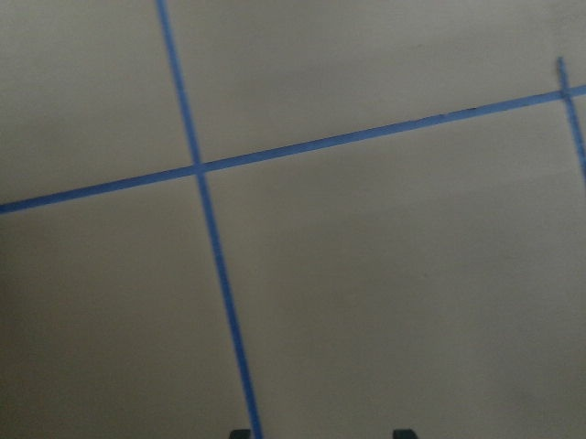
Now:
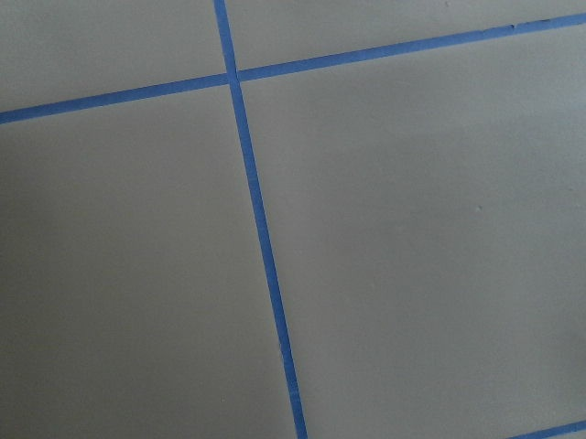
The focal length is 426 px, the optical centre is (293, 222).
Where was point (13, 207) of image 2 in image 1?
out of view
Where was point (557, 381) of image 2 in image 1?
out of view
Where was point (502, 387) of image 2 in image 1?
out of view
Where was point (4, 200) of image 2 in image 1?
out of view
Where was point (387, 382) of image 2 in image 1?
out of view
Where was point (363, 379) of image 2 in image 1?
out of view
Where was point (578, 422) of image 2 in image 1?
out of view
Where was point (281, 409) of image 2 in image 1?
out of view
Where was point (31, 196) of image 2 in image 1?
out of view
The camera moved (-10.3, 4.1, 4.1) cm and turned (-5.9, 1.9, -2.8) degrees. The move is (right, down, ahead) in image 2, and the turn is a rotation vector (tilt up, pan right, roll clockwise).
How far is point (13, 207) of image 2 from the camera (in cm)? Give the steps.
Same point in image 1: out of view, so can't triangulate
Depth by eye ≈ 37.6 cm
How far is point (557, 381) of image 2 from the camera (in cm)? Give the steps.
Same point in image 1: out of view, so can't triangulate
Depth by eye ≈ 41.7 cm
